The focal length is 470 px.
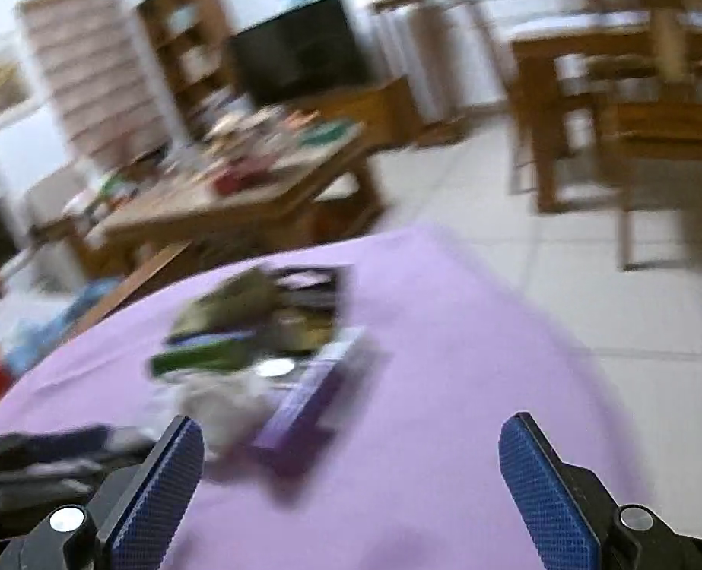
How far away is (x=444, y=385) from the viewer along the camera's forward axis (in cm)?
25.9

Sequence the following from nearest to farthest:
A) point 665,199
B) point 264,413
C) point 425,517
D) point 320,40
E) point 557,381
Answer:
point 425,517 < point 557,381 < point 264,413 < point 665,199 < point 320,40

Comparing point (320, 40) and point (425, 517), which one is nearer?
point (425, 517)

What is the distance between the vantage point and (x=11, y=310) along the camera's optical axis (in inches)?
78.71

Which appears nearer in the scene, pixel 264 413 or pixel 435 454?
pixel 435 454

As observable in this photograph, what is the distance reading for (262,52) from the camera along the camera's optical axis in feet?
11.481

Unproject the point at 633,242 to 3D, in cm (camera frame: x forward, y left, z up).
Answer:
(156.5, -107.4, 17.3)

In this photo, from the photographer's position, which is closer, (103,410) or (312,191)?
(103,410)

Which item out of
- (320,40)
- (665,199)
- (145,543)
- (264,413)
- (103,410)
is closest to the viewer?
(145,543)

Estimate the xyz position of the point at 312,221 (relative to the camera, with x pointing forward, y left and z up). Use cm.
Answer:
(205.4, 16.6, 27.9)

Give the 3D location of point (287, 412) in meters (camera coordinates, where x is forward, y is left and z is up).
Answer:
(0.260, 0.036, -0.072)

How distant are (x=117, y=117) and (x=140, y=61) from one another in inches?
25.95

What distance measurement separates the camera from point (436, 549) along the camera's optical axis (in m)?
0.174

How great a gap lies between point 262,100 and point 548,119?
269.7 centimetres

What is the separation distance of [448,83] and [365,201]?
1.394m

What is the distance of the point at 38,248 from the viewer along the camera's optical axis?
9.695 ft

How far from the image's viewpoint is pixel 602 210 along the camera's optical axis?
1818mm

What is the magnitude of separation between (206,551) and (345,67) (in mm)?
3547

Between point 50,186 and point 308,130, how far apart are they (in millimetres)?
2259

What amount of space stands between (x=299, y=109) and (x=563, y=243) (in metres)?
2.510

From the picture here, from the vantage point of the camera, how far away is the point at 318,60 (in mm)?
3333

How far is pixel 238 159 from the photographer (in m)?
2.146

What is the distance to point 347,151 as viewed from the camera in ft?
7.107
